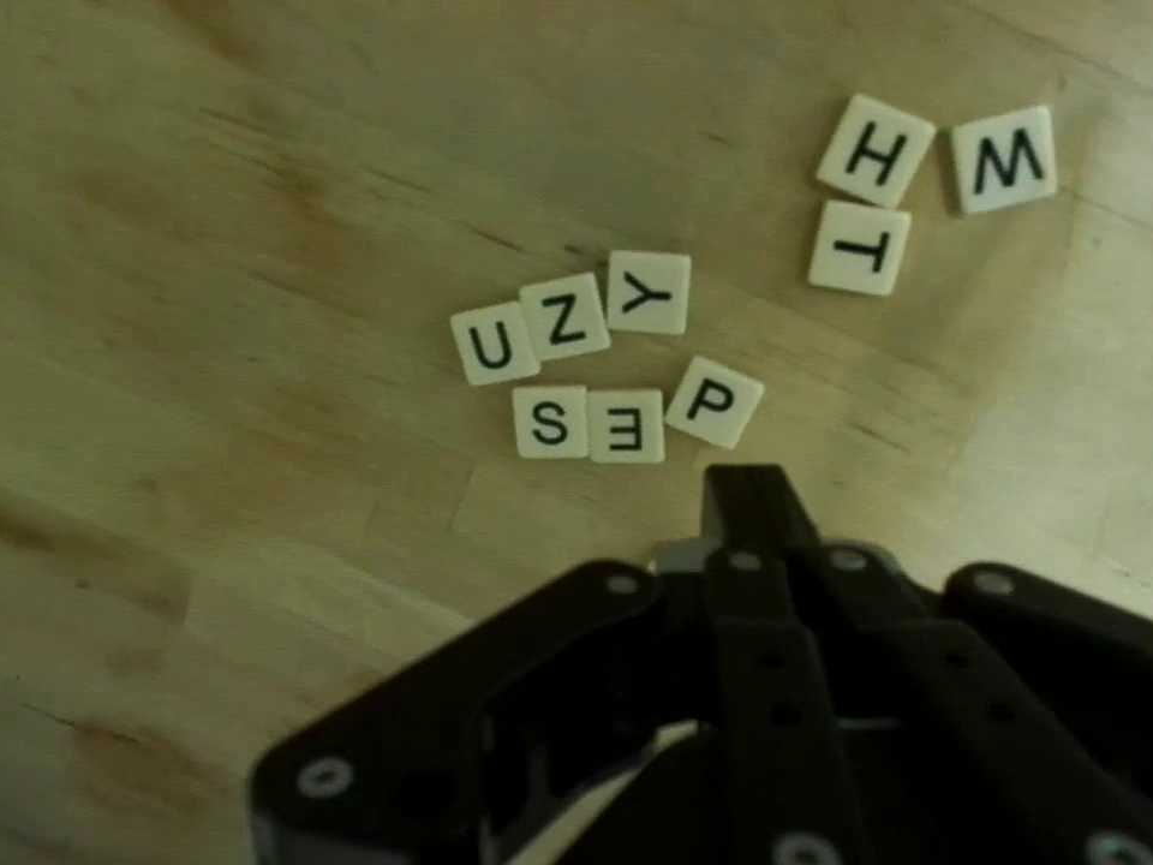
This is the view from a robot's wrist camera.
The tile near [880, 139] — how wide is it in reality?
1.9 cm
